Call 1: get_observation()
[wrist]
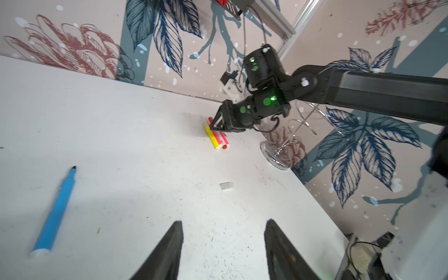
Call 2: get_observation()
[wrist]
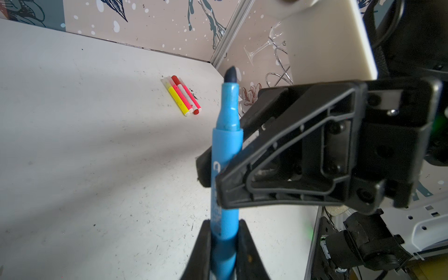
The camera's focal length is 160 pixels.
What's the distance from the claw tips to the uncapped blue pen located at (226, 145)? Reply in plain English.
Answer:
0.052 m.
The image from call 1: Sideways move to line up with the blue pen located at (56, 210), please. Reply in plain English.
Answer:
Best guess: 0.225 m left.
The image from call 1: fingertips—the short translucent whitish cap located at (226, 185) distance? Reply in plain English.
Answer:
That's about 0.336 m.
